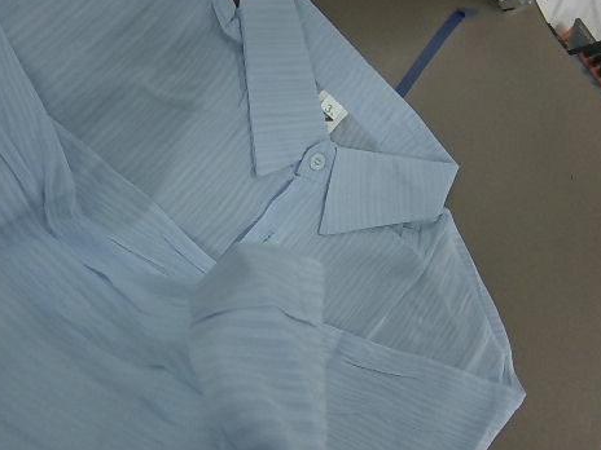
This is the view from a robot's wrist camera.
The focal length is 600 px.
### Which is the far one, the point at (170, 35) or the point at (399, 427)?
the point at (399, 427)

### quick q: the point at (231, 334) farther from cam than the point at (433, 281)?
no

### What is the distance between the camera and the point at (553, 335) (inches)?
21.7 inches

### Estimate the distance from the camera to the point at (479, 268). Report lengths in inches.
19.9 inches

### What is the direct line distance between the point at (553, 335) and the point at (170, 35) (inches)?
16.3 inches

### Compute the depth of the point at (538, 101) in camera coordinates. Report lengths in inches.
20.5 inches

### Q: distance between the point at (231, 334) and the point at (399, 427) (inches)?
12.2 inches

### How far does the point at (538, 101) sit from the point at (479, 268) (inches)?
5.9 inches

